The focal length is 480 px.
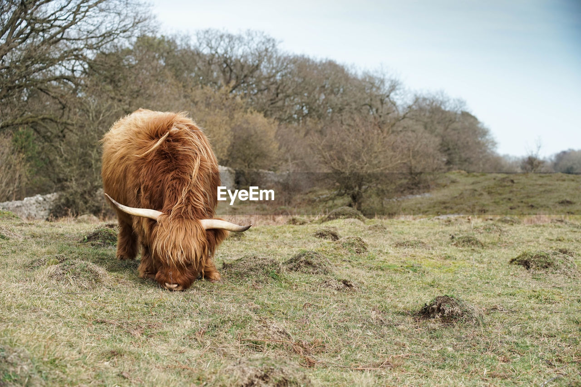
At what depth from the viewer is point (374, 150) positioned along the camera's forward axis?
58.6 ft

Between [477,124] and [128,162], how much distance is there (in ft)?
141

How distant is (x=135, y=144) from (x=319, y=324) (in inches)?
126

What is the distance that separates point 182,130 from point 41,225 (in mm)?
4758

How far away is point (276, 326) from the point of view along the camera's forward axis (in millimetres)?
3990

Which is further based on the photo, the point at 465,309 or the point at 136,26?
the point at 136,26

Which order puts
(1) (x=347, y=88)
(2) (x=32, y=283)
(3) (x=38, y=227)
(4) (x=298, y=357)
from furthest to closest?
1. (1) (x=347, y=88)
2. (3) (x=38, y=227)
3. (2) (x=32, y=283)
4. (4) (x=298, y=357)

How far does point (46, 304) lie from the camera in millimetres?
3914

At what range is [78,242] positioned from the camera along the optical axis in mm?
7355

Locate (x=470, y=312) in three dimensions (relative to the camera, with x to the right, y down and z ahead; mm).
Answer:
(1792, 1185, 4730)

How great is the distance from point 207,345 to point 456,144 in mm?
37266

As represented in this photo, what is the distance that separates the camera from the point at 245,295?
503cm

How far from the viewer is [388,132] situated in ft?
75.5

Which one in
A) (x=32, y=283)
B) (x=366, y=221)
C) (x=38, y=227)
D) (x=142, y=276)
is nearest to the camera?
(x=32, y=283)

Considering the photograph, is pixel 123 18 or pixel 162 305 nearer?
pixel 162 305

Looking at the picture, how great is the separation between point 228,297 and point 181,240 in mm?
757

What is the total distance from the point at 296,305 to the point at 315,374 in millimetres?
1557

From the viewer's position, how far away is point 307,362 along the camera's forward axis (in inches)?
138

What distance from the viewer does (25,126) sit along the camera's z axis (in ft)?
56.7

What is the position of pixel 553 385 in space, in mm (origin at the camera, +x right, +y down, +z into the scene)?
(1844, 1348, 3346)

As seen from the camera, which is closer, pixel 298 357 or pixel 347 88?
pixel 298 357

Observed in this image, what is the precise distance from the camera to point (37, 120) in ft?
57.0

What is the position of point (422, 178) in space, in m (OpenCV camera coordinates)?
(6.87, -0.80, 24.73)
